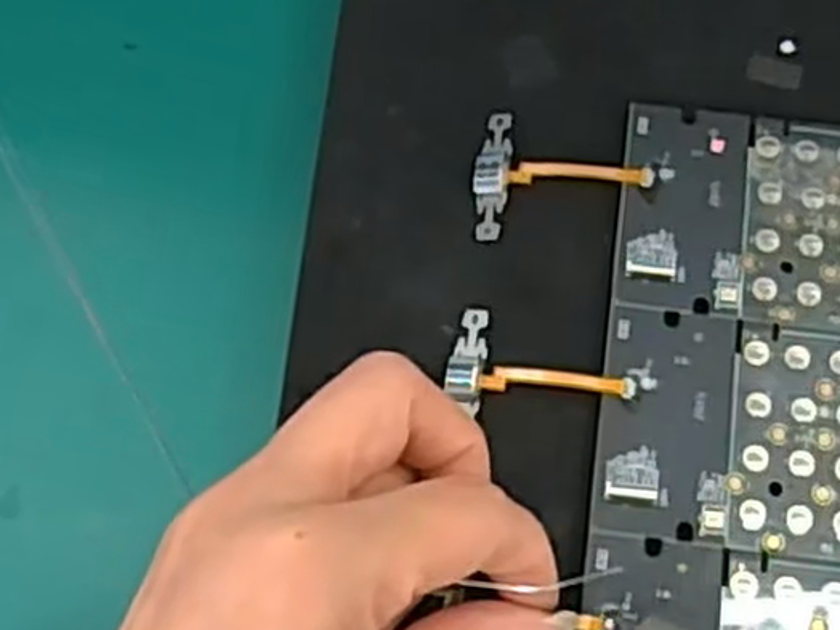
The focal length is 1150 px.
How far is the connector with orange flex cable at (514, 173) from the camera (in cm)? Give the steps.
Endpoints: (470, 178), (658, 177)
True size: about 4.9 cm
Size in pixels = sqrt((658 - 470)^2 + (178 - 177)^2) = 188 px
Depth = focal length * true size / size in pixels = 1150 * 4.9 / 188 = 30.0 cm
